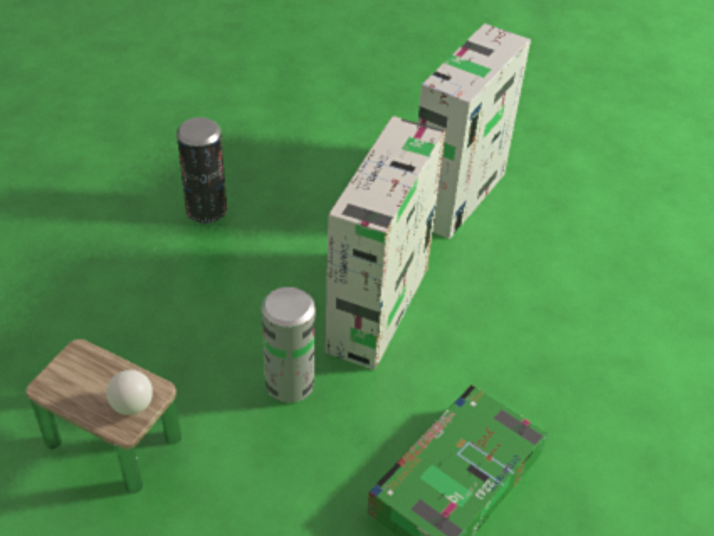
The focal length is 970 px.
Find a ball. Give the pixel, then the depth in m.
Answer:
[130,392], 0.892 m

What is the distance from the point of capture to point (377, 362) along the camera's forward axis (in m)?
1.08

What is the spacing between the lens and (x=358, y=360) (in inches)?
42.49

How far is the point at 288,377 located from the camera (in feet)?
3.31

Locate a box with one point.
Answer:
[456,476]

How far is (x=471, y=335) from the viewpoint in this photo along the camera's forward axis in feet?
3.68

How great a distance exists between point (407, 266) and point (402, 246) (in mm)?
61

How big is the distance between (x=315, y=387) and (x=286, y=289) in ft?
0.46

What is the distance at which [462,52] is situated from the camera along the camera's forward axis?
3.761ft

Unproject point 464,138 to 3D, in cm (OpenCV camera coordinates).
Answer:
(12.2, -14.7, 111.5)

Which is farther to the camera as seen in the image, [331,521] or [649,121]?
[649,121]

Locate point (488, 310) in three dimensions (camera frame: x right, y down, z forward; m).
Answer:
(0.153, 0.049, 1.150)

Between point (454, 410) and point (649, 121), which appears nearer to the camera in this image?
point (454, 410)

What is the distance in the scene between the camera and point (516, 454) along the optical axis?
3.155 feet

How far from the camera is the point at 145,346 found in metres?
1.09

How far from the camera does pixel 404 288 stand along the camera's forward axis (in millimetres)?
1092

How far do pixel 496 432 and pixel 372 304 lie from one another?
17.9cm

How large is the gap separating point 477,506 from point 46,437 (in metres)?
0.44
